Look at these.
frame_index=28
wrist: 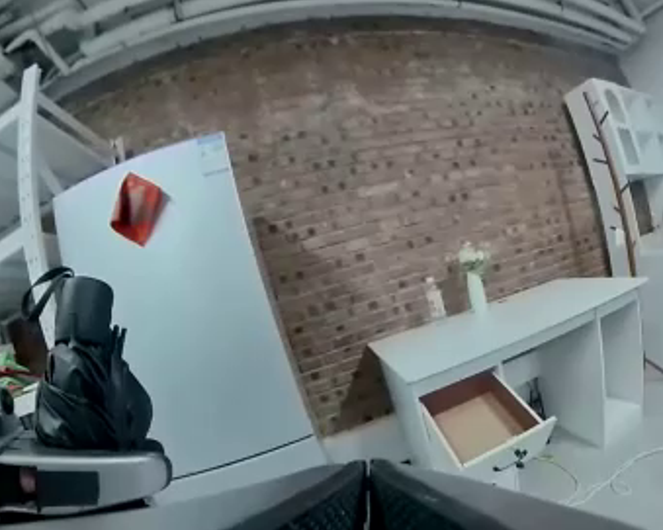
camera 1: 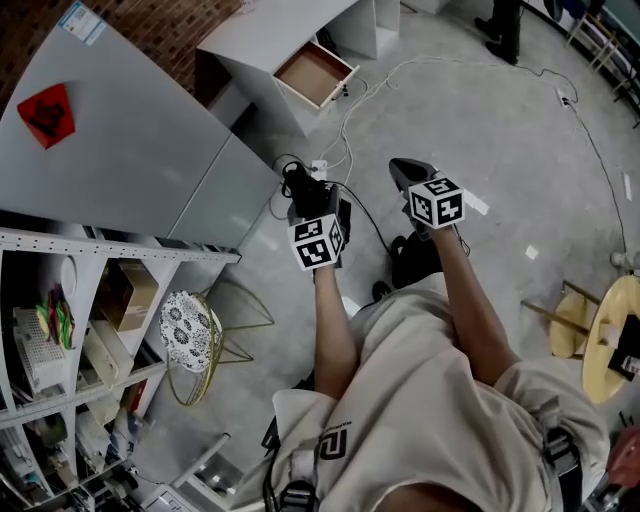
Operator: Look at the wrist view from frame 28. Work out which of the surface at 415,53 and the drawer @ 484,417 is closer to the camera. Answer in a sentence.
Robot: That's the drawer @ 484,417.
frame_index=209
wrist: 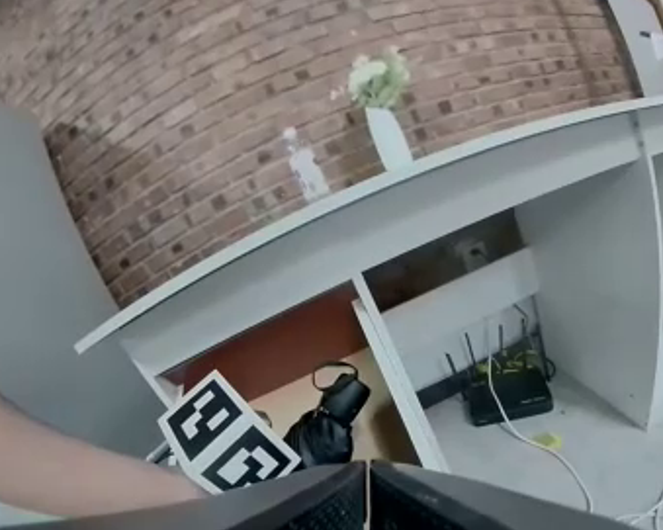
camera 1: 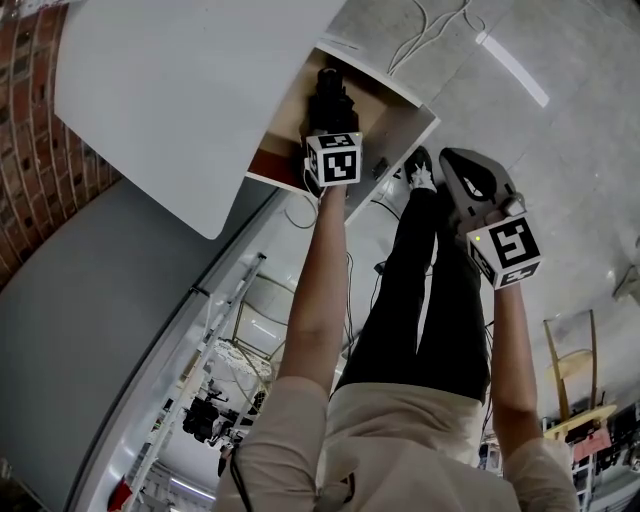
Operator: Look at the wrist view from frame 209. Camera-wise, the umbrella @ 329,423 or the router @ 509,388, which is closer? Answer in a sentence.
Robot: The umbrella is closer.
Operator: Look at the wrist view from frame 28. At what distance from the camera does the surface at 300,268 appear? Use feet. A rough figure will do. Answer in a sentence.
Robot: Its depth is about 4 feet.
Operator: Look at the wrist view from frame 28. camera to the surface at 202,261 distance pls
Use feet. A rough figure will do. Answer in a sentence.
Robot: That's 2 feet.
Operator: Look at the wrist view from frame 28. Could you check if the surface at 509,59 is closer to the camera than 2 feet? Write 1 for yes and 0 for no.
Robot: 0
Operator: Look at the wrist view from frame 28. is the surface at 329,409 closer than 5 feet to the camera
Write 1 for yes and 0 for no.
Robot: 1
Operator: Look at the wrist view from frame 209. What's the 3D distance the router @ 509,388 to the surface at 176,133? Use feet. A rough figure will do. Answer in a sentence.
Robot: My estimate is 4 feet.
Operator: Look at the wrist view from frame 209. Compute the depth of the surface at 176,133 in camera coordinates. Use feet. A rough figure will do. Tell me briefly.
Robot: Roughly 3 feet.
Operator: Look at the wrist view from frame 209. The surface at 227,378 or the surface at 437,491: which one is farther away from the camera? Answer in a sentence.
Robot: It would be the surface at 227,378.
